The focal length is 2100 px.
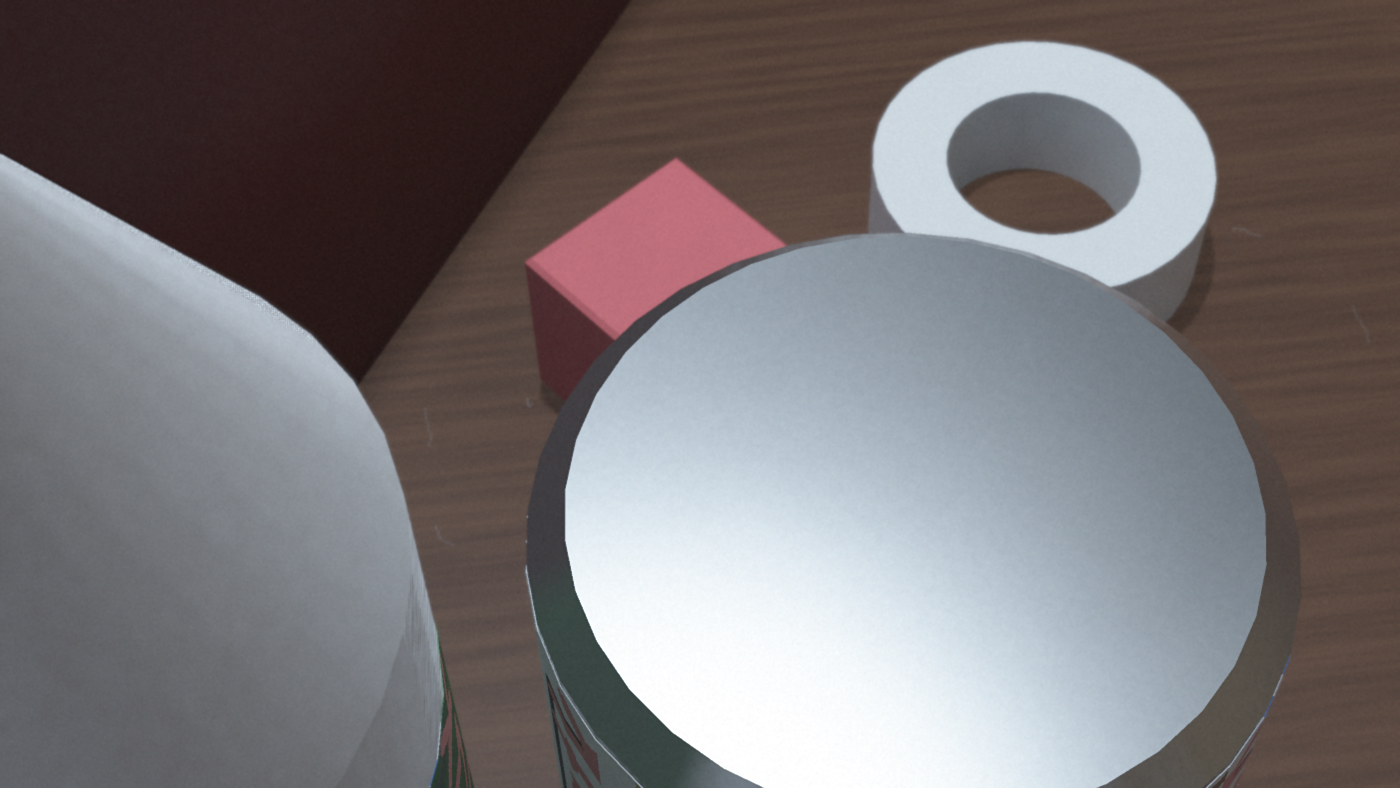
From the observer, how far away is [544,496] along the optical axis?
20.3 centimetres

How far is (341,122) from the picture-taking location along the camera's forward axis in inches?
12.20

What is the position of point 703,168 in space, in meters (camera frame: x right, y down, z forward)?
(0.001, -0.040, 0.374)

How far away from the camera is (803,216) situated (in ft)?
1.202

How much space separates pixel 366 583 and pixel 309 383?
0.016 m

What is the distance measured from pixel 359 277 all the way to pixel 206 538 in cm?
20.0

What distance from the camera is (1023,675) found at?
18.8cm

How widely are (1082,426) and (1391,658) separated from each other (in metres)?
0.132

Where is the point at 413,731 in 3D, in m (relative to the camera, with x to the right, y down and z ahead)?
(-0.022, 0.026, 0.160)

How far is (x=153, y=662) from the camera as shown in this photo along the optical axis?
13.3cm

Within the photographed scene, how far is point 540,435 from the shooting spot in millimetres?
340

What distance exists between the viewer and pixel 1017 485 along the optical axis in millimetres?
200

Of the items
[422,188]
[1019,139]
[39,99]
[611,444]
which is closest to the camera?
[611,444]

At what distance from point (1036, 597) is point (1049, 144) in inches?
7.37

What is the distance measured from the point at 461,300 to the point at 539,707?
0.260 feet

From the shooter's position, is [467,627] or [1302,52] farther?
[1302,52]

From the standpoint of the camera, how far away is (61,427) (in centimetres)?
12.7

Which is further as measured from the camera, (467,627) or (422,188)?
(422,188)

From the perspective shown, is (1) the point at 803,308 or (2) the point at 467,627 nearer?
(1) the point at 803,308

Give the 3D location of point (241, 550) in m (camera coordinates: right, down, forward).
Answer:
(-0.030, 0.010, 0.139)

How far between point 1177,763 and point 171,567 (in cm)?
9.3

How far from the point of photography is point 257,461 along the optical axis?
5.60 inches

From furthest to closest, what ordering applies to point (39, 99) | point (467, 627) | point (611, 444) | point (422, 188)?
1. point (422, 188)
2. point (467, 627)
3. point (39, 99)
4. point (611, 444)
